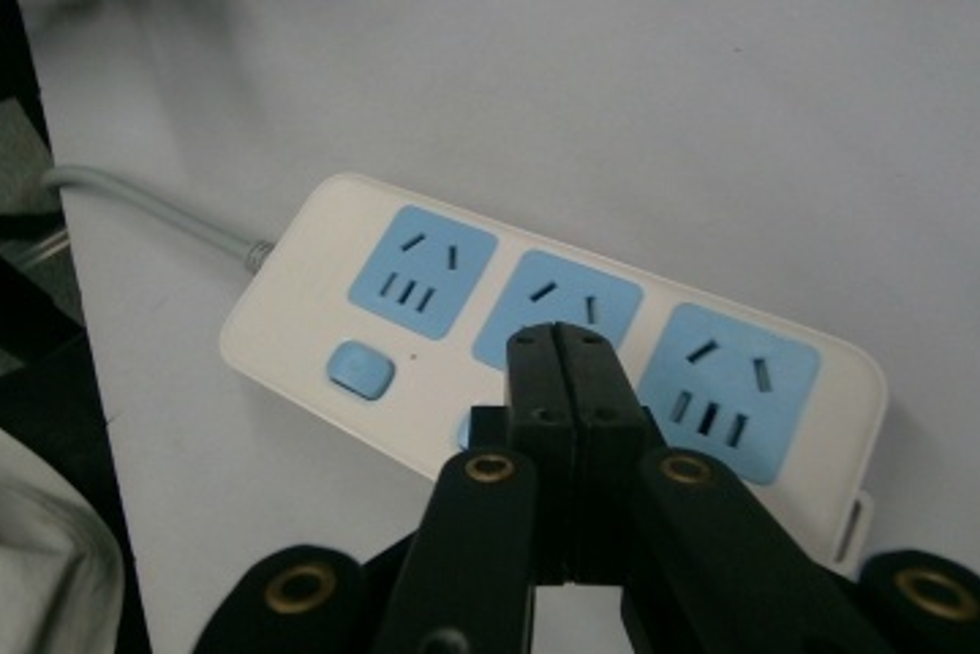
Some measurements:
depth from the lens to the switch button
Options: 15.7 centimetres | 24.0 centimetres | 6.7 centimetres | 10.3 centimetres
15.7 centimetres

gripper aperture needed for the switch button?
1.2 centimetres

